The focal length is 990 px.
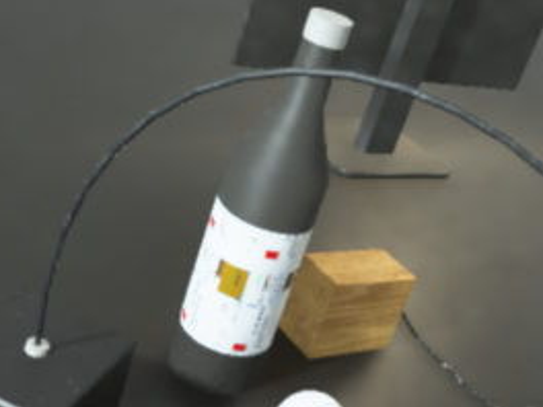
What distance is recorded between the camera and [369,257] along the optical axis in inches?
35.65

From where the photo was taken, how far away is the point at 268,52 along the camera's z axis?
47.67 inches

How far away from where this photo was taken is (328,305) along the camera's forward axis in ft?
2.784

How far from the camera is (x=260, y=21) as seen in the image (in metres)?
1.181

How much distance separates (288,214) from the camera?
0.717 metres

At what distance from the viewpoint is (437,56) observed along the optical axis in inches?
54.39
